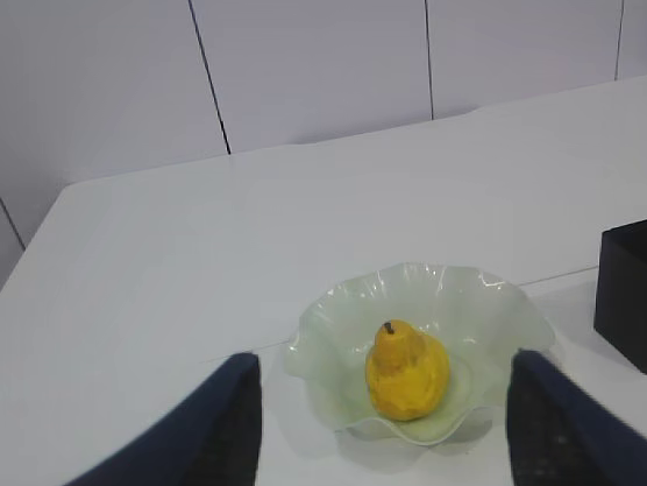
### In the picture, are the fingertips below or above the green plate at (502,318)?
The fingertips appear below the green plate at (502,318) in the picture.

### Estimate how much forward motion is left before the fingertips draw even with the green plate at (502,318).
35.2 cm.

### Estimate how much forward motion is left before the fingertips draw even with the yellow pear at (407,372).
26.9 cm.

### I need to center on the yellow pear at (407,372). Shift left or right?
Looks like right.

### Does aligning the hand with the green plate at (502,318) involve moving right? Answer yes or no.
yes

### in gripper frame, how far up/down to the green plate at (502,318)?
You'd move 17.5 cm down.

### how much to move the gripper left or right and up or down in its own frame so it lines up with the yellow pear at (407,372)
Go 2.2 cm right and 17.6 cm down.

